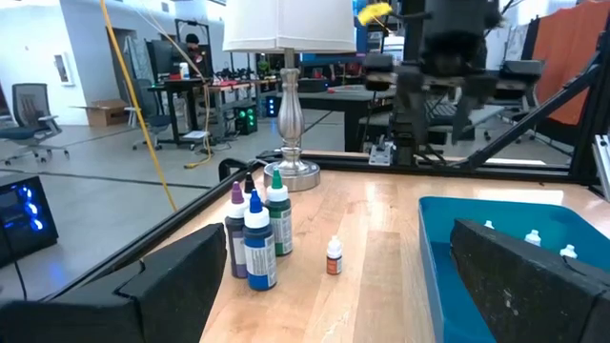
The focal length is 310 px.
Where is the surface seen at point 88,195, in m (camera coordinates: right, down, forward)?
(-1.909, 0.185, 2.661)

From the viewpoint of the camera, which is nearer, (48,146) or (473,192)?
(473,192)

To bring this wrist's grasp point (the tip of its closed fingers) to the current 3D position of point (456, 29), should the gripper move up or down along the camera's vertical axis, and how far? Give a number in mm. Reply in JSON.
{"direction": "up", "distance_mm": 162}

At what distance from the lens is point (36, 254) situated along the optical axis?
183.0 cm

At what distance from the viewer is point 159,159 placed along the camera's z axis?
3.609 m

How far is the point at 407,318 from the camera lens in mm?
311

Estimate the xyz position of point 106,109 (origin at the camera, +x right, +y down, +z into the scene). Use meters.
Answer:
(-3.295, -1.073, 5.008)

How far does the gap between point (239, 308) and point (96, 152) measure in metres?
4.510

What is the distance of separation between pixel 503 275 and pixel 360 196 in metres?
0.525

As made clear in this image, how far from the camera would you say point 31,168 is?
341.2cm

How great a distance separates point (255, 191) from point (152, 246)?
0.708 feet

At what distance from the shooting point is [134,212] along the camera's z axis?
2.333 m

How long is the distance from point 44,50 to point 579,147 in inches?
253.81

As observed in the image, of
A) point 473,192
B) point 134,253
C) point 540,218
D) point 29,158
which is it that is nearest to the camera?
point 540,218

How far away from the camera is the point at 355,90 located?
1.295m

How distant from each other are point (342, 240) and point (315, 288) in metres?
0.110

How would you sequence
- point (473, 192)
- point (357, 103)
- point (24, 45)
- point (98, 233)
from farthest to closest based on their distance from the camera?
point (24, 45)
point (98, 233)
point (357, 103)
point (473, 192)

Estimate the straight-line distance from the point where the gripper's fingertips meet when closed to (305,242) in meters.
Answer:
0.350

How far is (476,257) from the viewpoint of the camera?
9.1 centimetres

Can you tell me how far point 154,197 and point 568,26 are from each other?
4.541 metres

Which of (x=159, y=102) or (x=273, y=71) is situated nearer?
(x=159, y=102)

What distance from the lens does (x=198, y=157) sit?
11.890 ft

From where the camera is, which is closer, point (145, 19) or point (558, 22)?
point (558, 22)

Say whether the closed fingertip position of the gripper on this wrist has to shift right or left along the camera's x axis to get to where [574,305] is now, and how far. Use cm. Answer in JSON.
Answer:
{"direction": "right", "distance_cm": 4.3}

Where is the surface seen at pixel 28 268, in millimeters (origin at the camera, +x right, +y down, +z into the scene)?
(-1563, 524, 1709)

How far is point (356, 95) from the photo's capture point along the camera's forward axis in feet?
3.833

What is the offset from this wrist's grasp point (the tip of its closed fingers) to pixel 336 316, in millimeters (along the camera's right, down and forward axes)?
(20, 127, 206)
